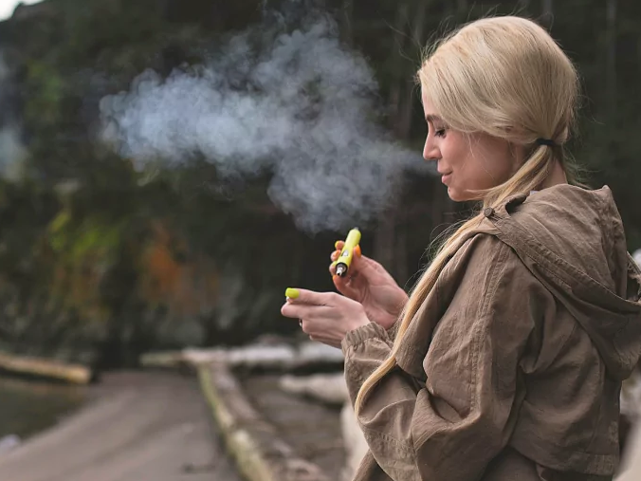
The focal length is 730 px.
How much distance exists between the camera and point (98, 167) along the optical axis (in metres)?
15.4

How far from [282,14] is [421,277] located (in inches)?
304

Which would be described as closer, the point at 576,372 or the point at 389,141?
the point at 576,372

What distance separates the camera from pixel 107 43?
11.6 meters

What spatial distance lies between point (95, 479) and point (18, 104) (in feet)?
66.8

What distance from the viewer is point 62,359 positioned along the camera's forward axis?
12.3 meters

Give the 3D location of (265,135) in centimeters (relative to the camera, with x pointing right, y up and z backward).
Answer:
(-57, 110, -760)

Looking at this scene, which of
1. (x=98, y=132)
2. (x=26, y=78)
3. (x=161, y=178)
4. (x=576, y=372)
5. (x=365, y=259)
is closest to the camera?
(x=576, y=372)

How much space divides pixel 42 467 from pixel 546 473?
6.23 meters

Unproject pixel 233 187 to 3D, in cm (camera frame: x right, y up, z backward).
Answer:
(-131, 80, -1101)

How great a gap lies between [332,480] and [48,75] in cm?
1352

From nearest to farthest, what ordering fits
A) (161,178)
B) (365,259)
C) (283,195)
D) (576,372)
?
(576,372), (365,259), (283,195), (161,178)

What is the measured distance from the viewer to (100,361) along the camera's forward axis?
13.2 meters

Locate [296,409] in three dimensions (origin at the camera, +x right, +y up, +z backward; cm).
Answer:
(-24, -168, -732)

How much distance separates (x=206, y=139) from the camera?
792 cm

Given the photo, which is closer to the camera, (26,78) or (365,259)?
(365,259)

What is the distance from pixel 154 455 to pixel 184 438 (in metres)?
0.70

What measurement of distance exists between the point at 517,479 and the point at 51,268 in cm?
1486

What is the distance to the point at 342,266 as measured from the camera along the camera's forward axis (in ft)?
5.81

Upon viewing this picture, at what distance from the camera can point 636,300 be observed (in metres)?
1.35

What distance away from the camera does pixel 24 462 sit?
668 centimetres

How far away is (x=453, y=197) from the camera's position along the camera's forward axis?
149 cm
